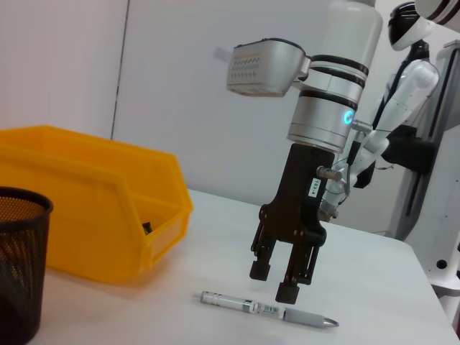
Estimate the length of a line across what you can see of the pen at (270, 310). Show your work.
Actual size ≈ 14.6 cm
Edges: (194, 294), (338, 325)
Size in the image = sqrt((338 - 194)^2 + (325 - 294)^2) = 147 px
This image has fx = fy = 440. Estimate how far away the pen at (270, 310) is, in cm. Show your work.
Depth = focal length * actual size / size in the image = 440 * 14.6 / 147 = 43.7 cm
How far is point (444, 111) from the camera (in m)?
1.854
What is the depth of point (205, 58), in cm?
83.0
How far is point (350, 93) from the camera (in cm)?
38.2
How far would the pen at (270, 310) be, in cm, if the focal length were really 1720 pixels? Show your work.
Depth = focal length * actual size / size in the image = 1720 * 14.6 / 147 = 170.8 cm
